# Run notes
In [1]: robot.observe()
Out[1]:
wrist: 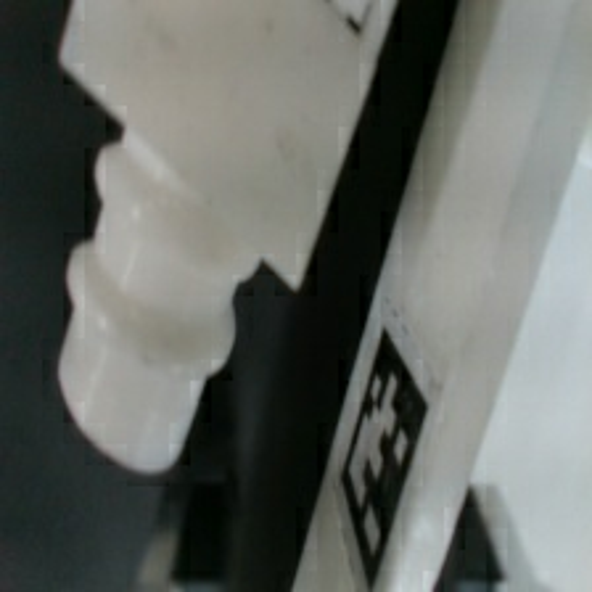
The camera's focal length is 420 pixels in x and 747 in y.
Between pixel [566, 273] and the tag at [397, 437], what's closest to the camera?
The tag at [397, 437]

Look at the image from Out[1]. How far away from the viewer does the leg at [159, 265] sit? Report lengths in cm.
5.3 centimeters

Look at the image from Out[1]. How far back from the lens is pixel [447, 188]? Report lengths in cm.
6.7 centimeters

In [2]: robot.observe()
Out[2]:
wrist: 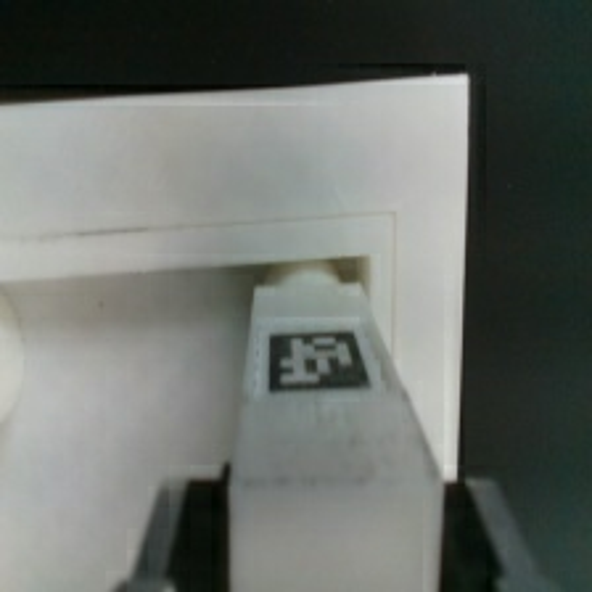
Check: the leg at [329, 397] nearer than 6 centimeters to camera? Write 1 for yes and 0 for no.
0

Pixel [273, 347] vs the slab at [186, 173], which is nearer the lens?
Pixel [273, 347]

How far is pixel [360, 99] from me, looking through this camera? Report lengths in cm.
11.2 centimeters

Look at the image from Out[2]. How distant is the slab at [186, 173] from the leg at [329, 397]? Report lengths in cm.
6.0 centimeters

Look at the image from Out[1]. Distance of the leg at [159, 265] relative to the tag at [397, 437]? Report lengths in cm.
3.9 centimeters

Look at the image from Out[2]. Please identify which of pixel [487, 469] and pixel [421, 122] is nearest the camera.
Pixel [421, 122]

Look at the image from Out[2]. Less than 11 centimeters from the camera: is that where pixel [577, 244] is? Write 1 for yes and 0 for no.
0

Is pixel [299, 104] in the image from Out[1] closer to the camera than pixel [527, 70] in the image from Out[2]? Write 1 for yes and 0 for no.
1

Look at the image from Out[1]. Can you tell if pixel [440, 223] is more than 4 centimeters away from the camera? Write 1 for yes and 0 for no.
1

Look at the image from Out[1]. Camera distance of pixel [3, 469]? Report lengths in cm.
8.1 centimeters

